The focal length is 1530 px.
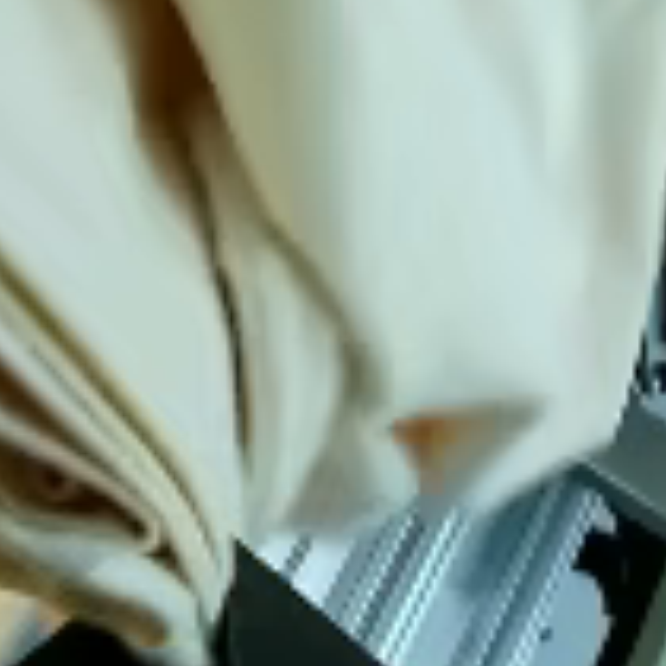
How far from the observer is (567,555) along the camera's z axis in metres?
0.68

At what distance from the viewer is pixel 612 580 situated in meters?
0.75

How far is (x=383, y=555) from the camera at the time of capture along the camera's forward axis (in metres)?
0.53

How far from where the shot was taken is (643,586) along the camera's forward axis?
0.79 metres

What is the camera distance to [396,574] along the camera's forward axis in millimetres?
533

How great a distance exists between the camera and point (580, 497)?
2.256 ft

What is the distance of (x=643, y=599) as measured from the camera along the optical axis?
2.600ft
